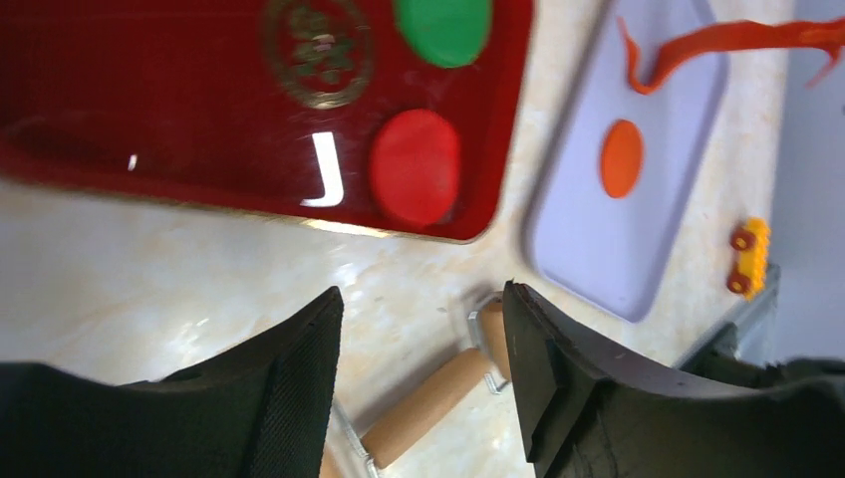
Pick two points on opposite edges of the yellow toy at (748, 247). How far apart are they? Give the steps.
True span ≈ 10.7 cm
Opposite edges: (744, 294), (752, 218)
Span in the image = √((752 − 744)² + (294 − 218)²) = 76 px
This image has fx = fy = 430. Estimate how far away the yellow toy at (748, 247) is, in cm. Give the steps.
Depth = focal length × true span ÷ span in the image = 430 × 10.7 ÷ 76 = 60.5 cm
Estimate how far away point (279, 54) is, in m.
0.19
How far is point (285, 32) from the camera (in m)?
0.19
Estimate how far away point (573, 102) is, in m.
0.32
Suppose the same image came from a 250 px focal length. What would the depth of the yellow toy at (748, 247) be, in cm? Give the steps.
Depth = focal length × true span ÷ span in the image = 250 × 10.7 ÷ 76 = 35.2 cm
